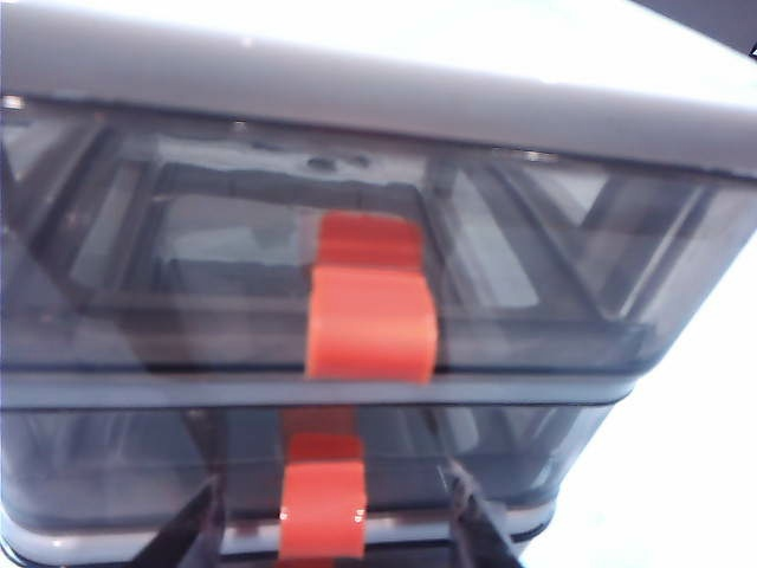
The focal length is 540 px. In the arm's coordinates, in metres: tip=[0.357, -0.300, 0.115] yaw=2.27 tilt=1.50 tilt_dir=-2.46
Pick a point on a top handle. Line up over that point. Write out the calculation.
Top handle: at (370, 321)
Where the gripper would land: (325, 548)
Gap right in the image ≈ 0.001 m
Gap up in the image ≈ 0.016 m
Image right, in the arm's axes = (cos(yaw), sin(yaw)) = (cos(2.27), sin(2.27)) = (-0.644, 0.765)
Image up, in the arm's axes = (-sin(yaw), cos(yaw)) = (-0.765, -0.644)
Move = gap right × image right + gap up × image up = 0.001 × (-0.644, 0.765) + 0.016 × (-0.765, -0.644) = (-0.013, -0.010) m
Target = tip + move = (0.357, -0.300) + (-0.013, -0.010) = (0.344, -0.310) m
Distance to move = √((-0.013)² + (-0.010)²) = 0.016 m
Lined up already (within 0.02 m)? 0.016 < 0.02, so yes
